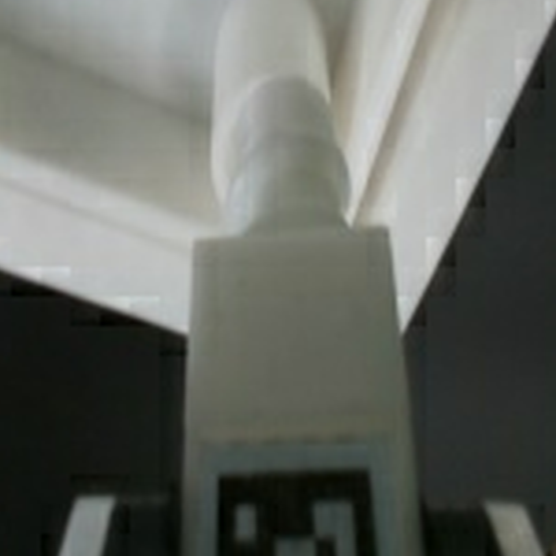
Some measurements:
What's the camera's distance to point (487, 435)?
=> 10.3 inches
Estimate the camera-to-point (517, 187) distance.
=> 8.0 inches
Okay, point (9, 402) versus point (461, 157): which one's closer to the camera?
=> point (461, 157)
